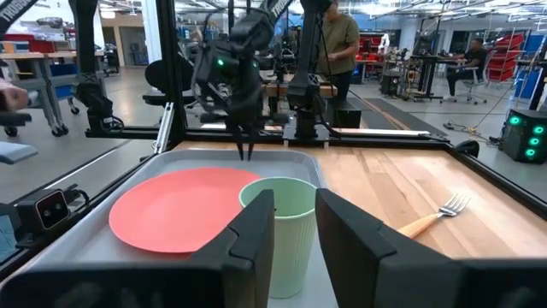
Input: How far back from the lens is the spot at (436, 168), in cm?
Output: 61.1 cm, roughly.
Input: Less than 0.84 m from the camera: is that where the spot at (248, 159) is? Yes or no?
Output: Yes.
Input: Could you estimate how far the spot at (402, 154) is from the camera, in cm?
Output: The depth is 69.2 cm.
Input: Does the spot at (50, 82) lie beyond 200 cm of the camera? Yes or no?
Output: Yes.
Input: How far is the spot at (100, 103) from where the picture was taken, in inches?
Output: Somewhere near 30.8 in.
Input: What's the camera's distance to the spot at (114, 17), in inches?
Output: Maybe 180.3 in.
